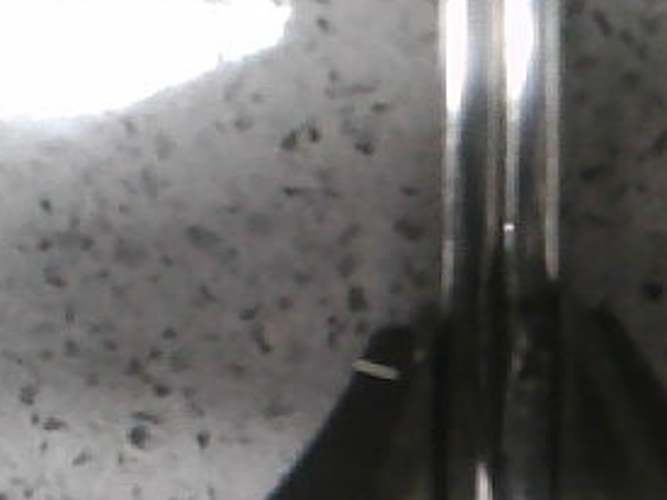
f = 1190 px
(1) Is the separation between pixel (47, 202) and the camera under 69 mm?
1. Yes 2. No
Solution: 2
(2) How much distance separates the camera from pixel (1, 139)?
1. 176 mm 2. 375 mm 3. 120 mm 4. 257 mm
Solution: 3
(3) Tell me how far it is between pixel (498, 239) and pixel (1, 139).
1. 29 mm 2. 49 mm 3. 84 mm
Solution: 2
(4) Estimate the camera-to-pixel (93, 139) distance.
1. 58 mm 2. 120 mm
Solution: 2
